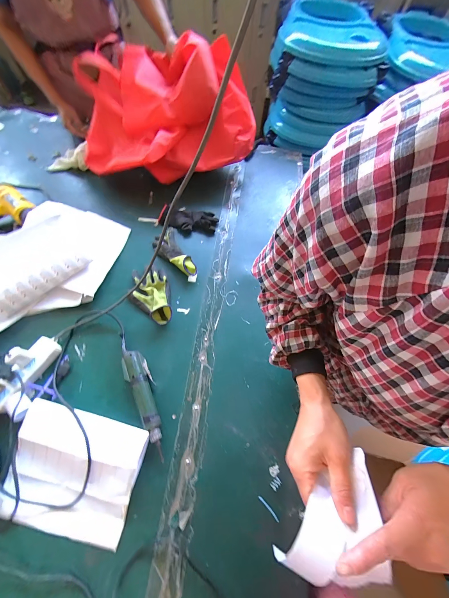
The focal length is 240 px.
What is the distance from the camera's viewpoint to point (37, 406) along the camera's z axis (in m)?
0.528

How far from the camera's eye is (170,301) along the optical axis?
67.8 cm

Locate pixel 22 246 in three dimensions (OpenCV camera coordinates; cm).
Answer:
(-55.2, -14.3, 64.5)

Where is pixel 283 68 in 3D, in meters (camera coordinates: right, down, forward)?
(0.253, -0.993, 1.014)

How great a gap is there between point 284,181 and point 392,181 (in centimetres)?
92.3

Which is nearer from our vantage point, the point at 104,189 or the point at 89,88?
the point at 89,88

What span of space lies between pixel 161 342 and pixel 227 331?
180 mm

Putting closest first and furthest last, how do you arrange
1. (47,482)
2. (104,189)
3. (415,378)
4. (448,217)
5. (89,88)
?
(448,217), (415,378), (47,482), (89,88), (104,189)

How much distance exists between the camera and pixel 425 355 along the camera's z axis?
7.16 inches

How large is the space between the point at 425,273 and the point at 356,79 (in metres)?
1.355

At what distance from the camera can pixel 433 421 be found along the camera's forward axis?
0.722 ft

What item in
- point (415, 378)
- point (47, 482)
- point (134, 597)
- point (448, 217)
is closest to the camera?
point (448, 217)

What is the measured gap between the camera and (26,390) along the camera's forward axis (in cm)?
55.2

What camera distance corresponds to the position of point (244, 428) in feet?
1.819

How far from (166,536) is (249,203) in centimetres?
94.8

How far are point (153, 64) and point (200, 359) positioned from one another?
0.961 meters

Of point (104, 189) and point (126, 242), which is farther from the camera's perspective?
point (104, 189)

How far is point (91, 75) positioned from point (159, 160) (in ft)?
0.987

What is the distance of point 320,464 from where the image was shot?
0.864 ft

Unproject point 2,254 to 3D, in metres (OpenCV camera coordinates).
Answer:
(-0.595, -0.119, 0.632)

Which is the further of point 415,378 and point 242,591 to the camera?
point 242,591

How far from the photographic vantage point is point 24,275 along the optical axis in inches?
23.95

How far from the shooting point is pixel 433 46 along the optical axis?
1.199m
